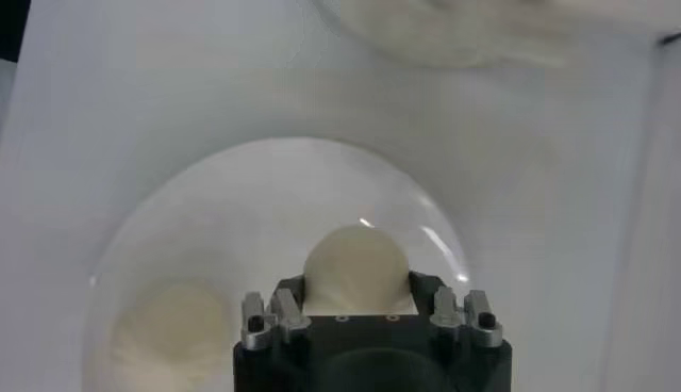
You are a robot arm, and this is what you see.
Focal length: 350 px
**Roughly how far is point [202, 151] from point [303, 98] in the actual scene?**
9.4 centimeters

**Which is nearer to the camera, would you say: point [320, 296] or point [202, 151]?**
point [320, 296]

**Estimate, in the real 3D scene, the distance from point [138, 198] to point [320, 296].**
16.3 centimeters

**Measure how far point [142, 174] and point [621, 48] are from each other.**
49.1 centimeters

**Which is closer: point [621, 48], point [368, 115]?**
point [368, 115]

**How far is point [142, 174] from me, looking through this camera?**
26.9 centimeters

